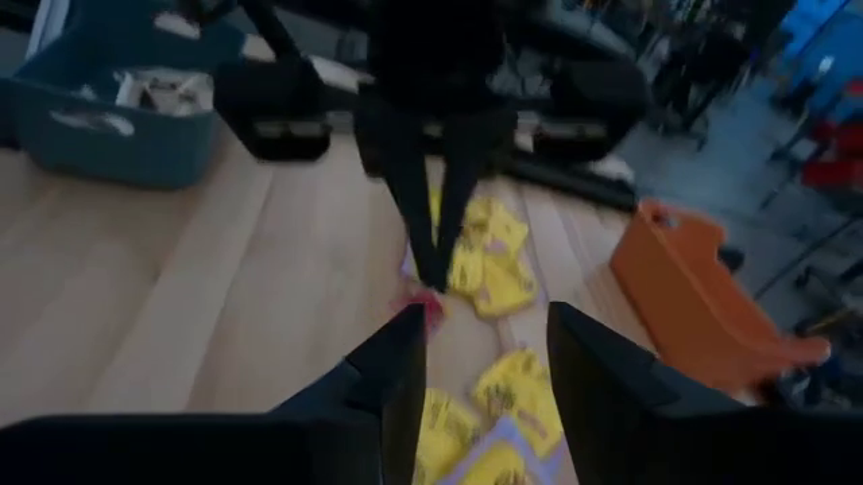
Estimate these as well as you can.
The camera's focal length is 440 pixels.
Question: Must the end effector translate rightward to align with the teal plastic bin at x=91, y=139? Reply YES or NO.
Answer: NO

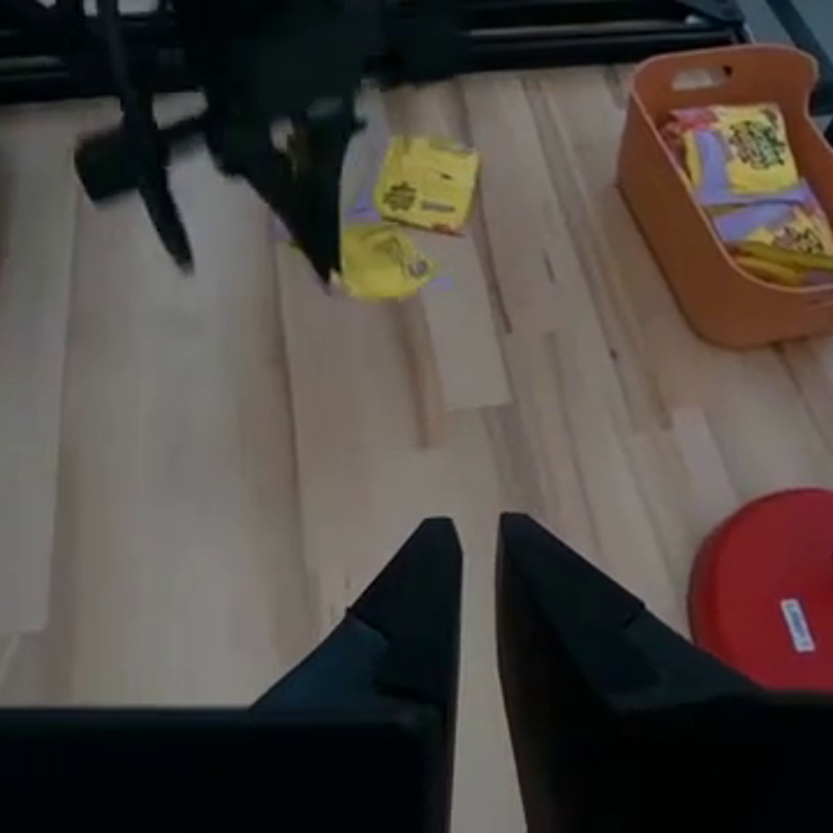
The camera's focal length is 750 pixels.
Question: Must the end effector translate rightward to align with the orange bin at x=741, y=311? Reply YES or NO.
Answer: YES

